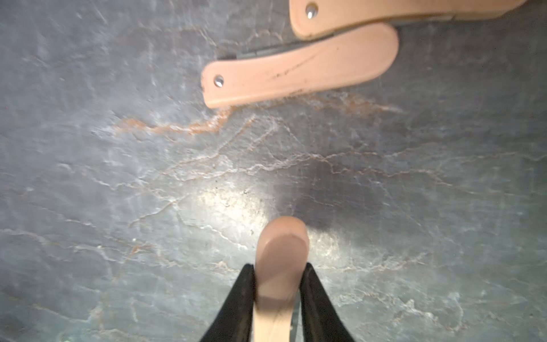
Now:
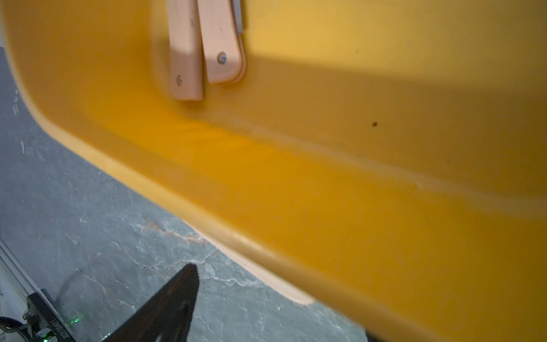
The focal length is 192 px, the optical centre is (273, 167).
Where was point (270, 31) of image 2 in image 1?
out of view
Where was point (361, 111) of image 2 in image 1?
out of view
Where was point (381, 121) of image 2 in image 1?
out of view
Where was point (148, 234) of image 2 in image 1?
[126, 138]
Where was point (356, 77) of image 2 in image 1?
out of view
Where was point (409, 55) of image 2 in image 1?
out of view
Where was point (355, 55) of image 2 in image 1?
out of view
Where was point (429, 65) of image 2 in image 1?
out of view
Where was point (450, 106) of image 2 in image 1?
out of view
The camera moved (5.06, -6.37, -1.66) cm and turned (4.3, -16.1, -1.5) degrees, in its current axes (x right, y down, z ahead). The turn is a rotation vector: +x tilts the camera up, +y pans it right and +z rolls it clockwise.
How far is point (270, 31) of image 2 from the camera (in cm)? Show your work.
In image 1: out of view, so can't triangulate
Estimated depth ~ 9.4 cm
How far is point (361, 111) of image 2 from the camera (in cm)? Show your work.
In image 1: out of view, so can't triangulate
Estimated depth ~ 8.3 cm
